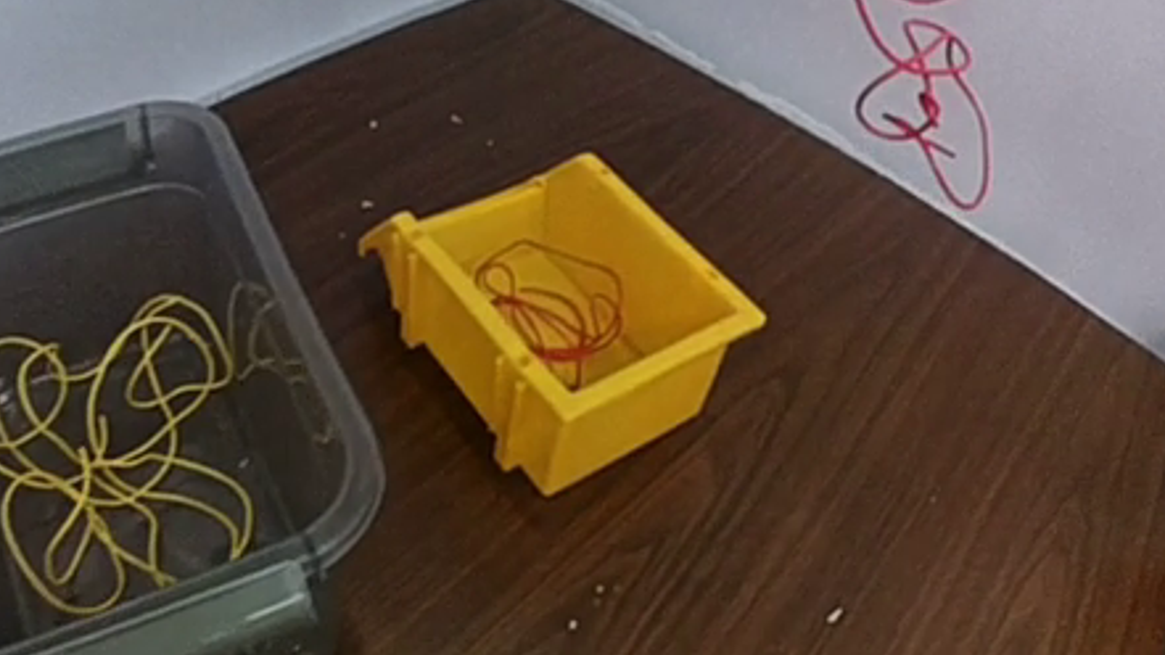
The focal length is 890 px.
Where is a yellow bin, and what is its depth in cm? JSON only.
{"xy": [571, 241], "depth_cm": 49.7}
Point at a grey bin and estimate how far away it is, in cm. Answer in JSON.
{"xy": [43, 236], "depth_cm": 33.6}
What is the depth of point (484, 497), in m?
0.405
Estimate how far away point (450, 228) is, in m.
0.466
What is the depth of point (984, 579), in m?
0.436
